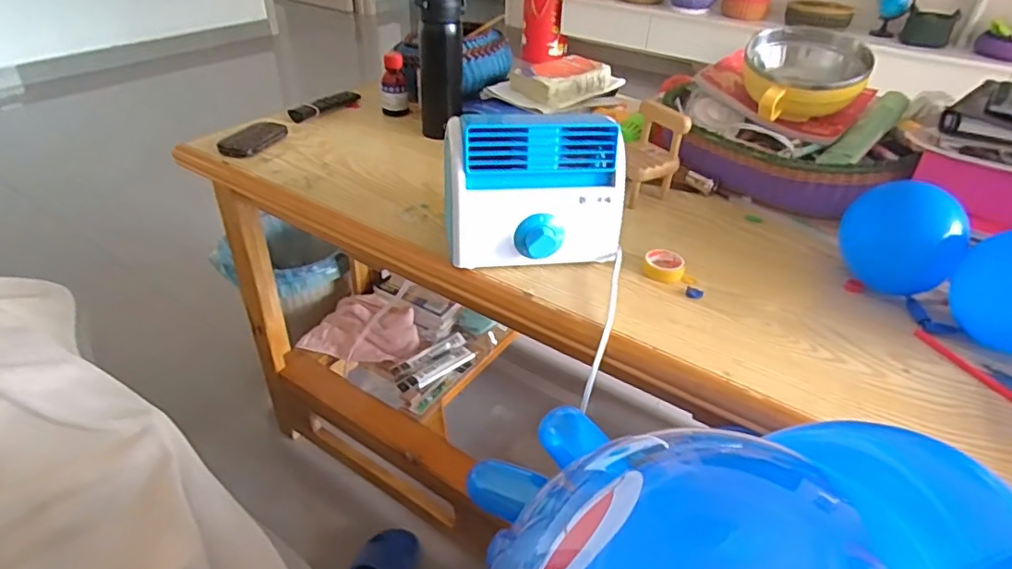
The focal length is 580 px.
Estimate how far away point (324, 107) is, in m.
1.028
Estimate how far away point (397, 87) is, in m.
0.993
